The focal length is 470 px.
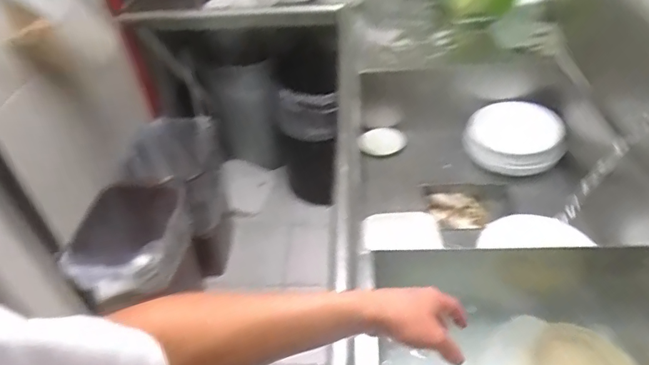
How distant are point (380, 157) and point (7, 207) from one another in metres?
0.954

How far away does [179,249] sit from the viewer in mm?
1463

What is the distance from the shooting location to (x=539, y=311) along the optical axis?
2.700 ft

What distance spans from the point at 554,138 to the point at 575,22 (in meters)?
0.445

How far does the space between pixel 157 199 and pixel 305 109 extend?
632 mm

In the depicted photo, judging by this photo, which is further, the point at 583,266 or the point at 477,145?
the point at 477,145

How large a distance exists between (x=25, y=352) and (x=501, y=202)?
115.2 centimetres

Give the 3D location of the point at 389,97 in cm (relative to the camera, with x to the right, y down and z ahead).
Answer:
(19.5, -25.5, 141.0)

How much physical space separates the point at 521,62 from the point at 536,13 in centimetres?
20.4

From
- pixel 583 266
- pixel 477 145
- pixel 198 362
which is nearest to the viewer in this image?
pixel 198 362

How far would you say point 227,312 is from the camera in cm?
41.1

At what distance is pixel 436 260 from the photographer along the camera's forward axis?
0.789m

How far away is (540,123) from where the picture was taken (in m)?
1.244

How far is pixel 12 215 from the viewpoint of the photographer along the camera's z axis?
115.6cm

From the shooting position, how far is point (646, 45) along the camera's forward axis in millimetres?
1447

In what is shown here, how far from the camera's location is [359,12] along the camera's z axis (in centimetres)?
159.9

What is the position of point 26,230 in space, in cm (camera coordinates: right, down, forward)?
(-76.9, 12.3, 120.7)

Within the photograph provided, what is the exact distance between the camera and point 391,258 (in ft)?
2.566

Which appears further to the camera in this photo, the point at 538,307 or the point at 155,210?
the point at 155,210

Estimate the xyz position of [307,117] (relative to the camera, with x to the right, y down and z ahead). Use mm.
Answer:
(-64, -250, 1807)

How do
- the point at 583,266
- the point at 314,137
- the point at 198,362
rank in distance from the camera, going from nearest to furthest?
1. the point at 198,362
2. the point at 583,266
3. the point at 314,137

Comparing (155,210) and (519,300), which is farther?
(155,210)

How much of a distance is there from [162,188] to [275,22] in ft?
2.398
